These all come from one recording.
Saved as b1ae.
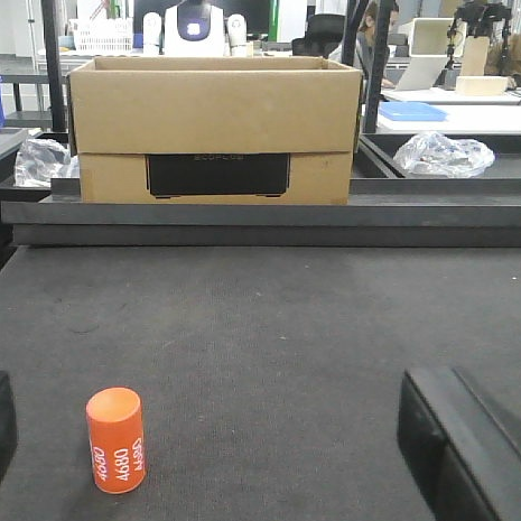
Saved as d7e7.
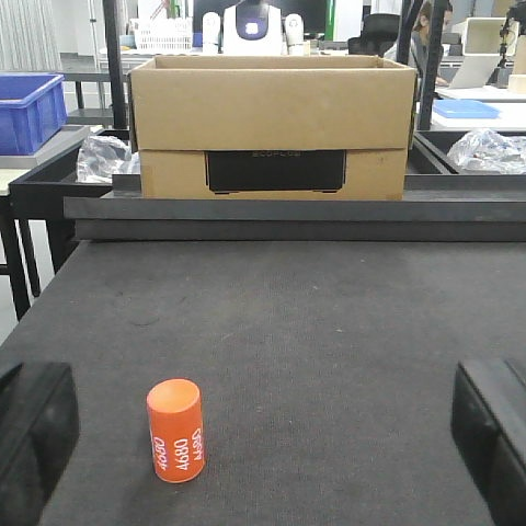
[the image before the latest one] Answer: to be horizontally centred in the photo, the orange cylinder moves right.
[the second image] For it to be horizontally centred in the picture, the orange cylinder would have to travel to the right.
